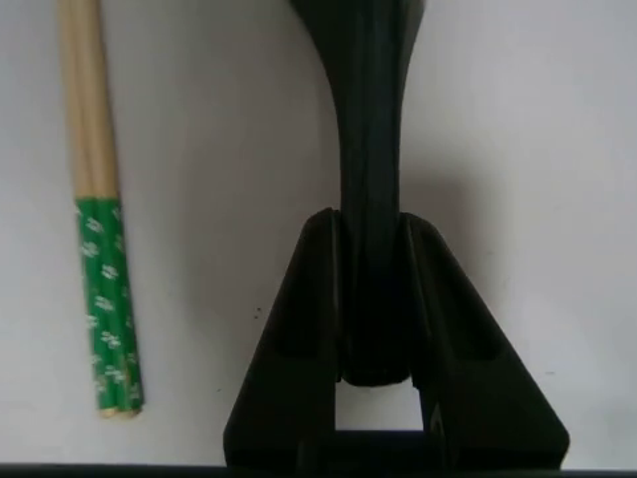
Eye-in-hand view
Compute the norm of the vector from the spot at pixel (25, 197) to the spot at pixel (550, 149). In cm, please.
19.1 centimetres
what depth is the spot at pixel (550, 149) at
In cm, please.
15.1 centimetres
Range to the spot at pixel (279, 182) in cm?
15.9 centimetres
